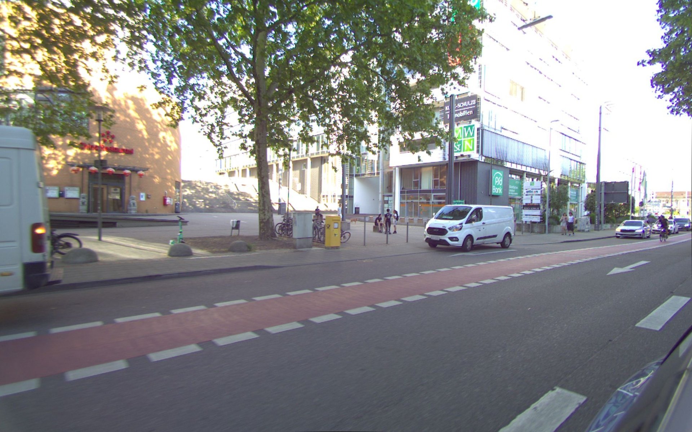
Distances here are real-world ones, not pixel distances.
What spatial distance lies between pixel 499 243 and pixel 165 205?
29417 mm

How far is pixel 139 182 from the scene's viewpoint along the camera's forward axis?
3080cm

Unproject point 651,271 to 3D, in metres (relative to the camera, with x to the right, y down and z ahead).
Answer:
(8.40, 1.56, 9.70)

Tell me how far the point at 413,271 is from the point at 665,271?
6917 millimetres

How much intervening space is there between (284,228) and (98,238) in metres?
8.17

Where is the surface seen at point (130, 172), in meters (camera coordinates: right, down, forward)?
(-17.74, -3.20, 30.13)

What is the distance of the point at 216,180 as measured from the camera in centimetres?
5835

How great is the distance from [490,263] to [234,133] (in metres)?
12.8

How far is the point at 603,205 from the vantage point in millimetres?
39538

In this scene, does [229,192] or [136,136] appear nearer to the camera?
[136,136]

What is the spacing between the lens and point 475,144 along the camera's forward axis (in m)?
34.3

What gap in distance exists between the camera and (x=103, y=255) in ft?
35.4

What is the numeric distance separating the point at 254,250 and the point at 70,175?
23.5 metres

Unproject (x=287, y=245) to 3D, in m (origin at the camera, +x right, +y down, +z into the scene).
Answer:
(-2.18, 1.32, 14.57)

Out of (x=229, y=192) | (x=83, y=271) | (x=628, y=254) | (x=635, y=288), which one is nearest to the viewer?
(x=635, y=288)

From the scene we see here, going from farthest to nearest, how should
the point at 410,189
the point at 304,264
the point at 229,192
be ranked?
the point at 229,192 > the point at 410,189 > the point at 304,264

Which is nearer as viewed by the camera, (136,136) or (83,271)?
(83,271)

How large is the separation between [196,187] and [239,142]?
118 feet

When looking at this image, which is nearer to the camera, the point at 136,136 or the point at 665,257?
the point at 665,257

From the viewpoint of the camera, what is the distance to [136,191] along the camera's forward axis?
100 feet

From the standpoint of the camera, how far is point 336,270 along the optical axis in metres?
9.44

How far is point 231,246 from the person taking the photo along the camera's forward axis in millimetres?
12839

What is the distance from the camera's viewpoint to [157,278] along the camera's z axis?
27.0ft
